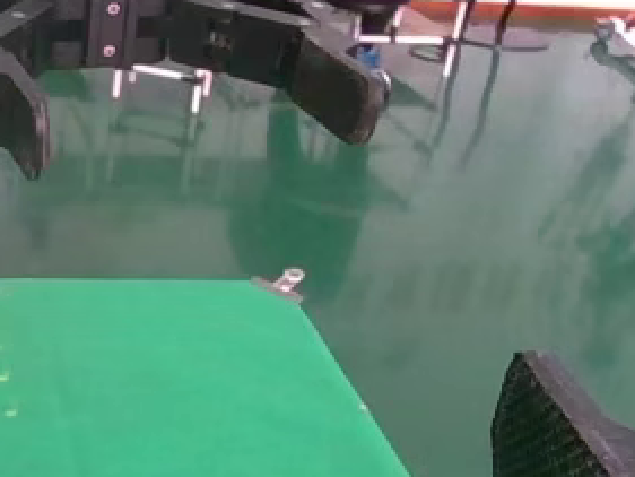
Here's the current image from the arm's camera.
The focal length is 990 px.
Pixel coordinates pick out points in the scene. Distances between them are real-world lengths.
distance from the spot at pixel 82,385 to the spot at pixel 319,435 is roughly 27.6 centimeters
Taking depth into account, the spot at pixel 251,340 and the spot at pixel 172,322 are 10.5 centimeters apart.
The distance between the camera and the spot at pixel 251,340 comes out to 124.8 centimeters.
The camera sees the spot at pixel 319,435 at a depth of 109.2 centimeters.
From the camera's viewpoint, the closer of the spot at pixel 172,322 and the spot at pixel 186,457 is the spot at pixel 186,457.
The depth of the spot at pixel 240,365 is 119.4 centimeters.
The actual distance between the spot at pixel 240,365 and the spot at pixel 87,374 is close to 18.8 centimeters.
